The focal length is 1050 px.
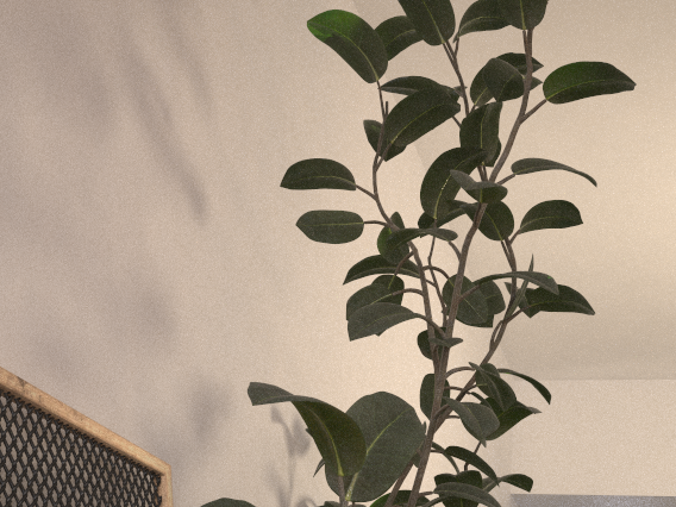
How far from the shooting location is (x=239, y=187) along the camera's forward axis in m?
2.80

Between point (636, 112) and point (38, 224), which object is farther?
point (636, 112)

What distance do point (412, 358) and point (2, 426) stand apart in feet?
9.38

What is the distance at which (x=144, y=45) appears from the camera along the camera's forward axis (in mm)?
2345

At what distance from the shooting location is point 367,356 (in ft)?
12.6

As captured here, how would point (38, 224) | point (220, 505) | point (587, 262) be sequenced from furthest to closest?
point (587, 262), point (38, 224), point (220, 505)

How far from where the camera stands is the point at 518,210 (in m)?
5.11

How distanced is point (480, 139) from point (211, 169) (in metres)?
0.67

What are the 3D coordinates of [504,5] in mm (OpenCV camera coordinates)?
(324, -480, 2081)

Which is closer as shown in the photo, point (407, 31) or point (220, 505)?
point (220, 505)

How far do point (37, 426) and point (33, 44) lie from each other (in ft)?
2.23

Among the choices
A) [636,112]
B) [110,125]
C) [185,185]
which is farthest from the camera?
[636,112]

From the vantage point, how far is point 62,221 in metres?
2.00

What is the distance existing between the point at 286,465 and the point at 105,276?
1.10 meters

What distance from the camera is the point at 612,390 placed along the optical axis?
23.4 ft

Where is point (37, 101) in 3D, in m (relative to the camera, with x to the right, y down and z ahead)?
(-0.53, -0.26, 1.95)

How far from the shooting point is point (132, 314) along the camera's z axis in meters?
2.23

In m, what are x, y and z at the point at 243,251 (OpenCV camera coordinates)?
(-0.25, 0.00, 2.80)

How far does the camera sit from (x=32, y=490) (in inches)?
66.6

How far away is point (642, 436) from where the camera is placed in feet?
22.8

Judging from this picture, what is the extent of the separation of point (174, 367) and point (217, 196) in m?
0.48

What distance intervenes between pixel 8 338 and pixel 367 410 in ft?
2.06

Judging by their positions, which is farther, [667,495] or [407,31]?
[667,495]
